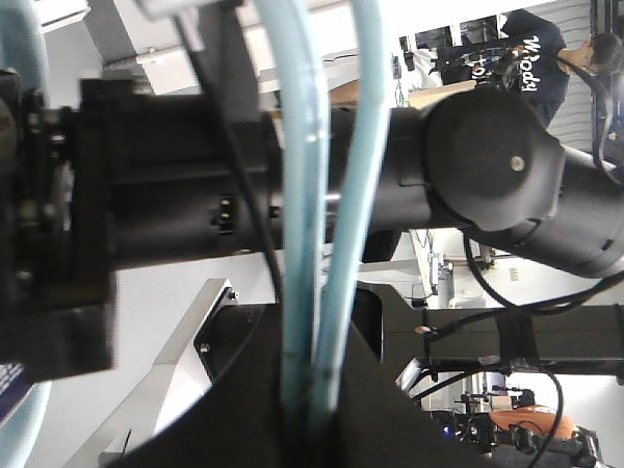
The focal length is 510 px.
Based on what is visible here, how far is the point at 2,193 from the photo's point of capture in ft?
0.478

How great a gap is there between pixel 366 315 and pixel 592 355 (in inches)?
6.80

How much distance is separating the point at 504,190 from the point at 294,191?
0.172m

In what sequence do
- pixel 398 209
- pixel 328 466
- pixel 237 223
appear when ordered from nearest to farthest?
pixel 328 466 → pixel 237 223 → pixel 398 209

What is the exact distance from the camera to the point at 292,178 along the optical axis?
8.0 cm

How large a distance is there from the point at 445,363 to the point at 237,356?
0.362m

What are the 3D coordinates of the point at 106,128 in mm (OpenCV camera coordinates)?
(-73, -37, 179)

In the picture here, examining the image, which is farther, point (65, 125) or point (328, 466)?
point (65, 125)

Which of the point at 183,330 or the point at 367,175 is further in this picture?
the point at 183,330

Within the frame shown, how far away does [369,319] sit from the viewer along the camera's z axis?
0.450 m

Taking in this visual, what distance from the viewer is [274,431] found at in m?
0.070

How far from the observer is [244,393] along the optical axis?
7.9 centimetres

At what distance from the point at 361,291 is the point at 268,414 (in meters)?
0.390

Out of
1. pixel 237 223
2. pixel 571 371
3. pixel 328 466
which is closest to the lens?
pixel 328 466

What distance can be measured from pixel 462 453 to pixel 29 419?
8.36 inches

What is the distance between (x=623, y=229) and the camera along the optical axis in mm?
267

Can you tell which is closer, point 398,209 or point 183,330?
point 398,209

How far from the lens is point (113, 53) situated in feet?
4.317

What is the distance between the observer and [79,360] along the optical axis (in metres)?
0.162

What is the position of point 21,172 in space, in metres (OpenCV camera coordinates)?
(-0.095, -0.020, 0.165)

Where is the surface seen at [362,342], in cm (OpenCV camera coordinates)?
(1.0, 2.1, 9.9)

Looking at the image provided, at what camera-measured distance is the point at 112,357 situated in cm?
16.8

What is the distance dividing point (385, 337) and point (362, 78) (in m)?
0.379
